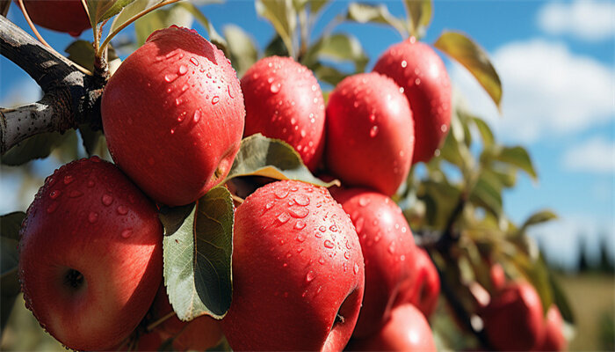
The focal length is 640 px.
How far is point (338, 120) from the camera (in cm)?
39.5
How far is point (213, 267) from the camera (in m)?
0.301
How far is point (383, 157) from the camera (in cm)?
38.8
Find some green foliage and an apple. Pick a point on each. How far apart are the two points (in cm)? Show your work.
Green foliage: pixel (198, 255), depth: about 30.5 cm
Apple: pixel (175, 115), depth: about 29.3 cm
Offset in the image plane: about 6.6 cm
Depth offset = 30.5 - 29.3 = 1.2 cm
Straight-line distance = sqrt(offset in the image plane^2 + depth offset^2) = sqrt(6.6^2 + 1.2^2) = 6.7 cm
